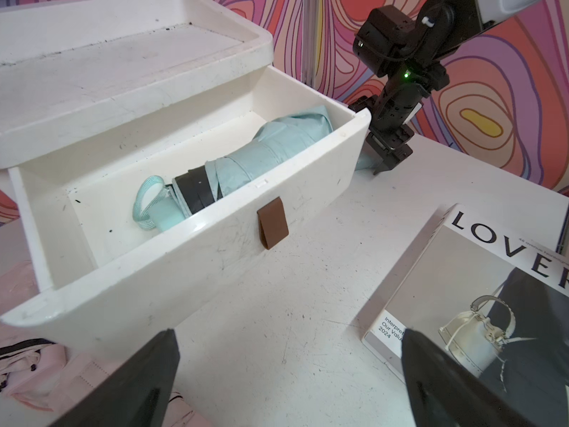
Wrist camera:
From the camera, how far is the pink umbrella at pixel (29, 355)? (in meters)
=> 0.269 meters.
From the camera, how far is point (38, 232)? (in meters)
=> 0.132 meters.
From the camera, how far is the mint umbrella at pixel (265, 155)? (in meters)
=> 0.196 meters.
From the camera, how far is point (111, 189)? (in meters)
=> 0.238 meters.
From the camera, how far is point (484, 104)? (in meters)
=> 0.513 meters.
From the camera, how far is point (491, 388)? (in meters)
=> 0.233 meters.
